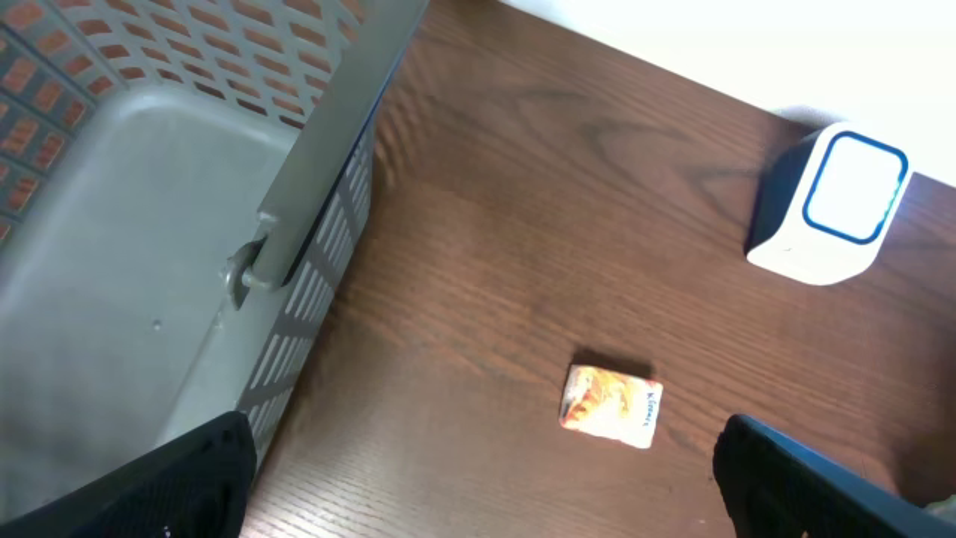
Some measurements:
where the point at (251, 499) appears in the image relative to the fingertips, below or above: Below.
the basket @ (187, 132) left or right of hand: Left.
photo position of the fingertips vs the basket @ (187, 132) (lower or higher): Lower.
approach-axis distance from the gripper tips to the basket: 35 cm.
